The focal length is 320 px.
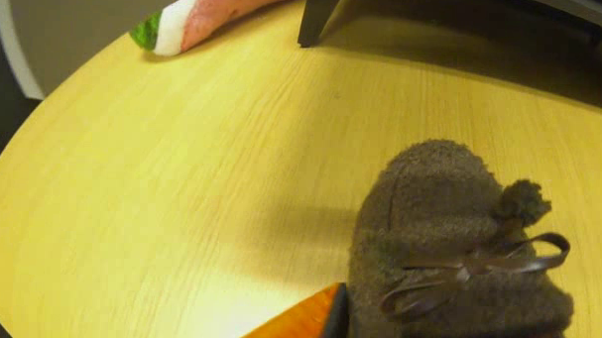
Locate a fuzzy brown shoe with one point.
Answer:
(443,245)

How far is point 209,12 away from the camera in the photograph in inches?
12.26

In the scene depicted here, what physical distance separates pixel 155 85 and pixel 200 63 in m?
0.056

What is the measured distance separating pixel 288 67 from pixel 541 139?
0.248 meters

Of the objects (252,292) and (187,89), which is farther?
(187,89)

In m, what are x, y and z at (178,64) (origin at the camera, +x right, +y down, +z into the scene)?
(-0.144, -0.124, 0.317)

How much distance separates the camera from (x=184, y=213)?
0.204m

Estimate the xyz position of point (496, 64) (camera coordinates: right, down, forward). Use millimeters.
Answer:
(210, -135, 284)

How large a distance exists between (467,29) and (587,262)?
35.3 cm

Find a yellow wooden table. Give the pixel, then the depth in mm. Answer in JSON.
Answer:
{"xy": [176, 195], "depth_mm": 214}

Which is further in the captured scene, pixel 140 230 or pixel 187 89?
pixel 187 89

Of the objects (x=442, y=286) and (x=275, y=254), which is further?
(x=275, y=254)

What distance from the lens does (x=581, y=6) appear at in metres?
0.150

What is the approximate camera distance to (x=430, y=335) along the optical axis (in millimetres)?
91

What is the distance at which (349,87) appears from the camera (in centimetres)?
26.9

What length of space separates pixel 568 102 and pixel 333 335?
34.3cm

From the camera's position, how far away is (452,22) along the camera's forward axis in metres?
0.350

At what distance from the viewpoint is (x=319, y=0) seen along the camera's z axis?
0.277 m

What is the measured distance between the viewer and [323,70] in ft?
0.941

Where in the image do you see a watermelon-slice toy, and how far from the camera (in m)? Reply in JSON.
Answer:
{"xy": [219, 2], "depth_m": 0.312}
